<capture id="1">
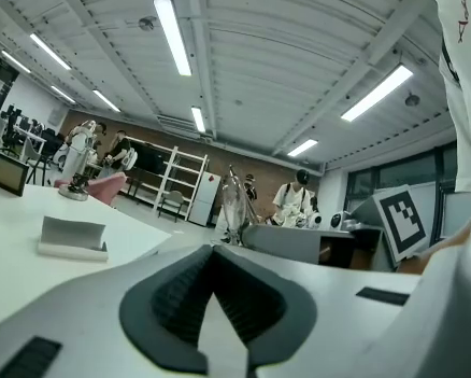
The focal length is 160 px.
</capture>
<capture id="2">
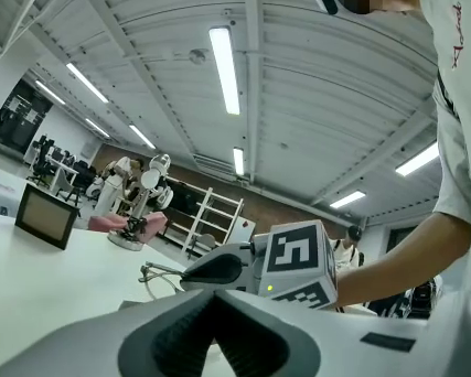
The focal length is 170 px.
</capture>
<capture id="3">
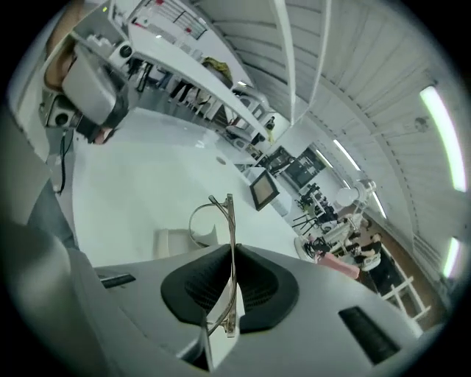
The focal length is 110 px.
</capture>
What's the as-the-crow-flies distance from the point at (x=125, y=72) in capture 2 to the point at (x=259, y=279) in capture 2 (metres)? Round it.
3.8m
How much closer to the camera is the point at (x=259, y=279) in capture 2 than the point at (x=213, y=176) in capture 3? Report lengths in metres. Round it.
0.2m
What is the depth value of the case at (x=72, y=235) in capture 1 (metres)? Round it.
0.3m
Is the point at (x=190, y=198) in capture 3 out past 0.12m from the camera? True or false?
true
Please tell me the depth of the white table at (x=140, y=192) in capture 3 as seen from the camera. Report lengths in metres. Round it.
0.2m
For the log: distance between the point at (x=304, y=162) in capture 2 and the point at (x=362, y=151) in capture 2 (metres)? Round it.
1.2m
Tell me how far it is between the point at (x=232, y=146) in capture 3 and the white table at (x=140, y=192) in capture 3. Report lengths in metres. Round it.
1.4m
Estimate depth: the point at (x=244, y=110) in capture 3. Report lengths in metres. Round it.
0.6m
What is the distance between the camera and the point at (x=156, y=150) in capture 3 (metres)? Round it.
0.3m
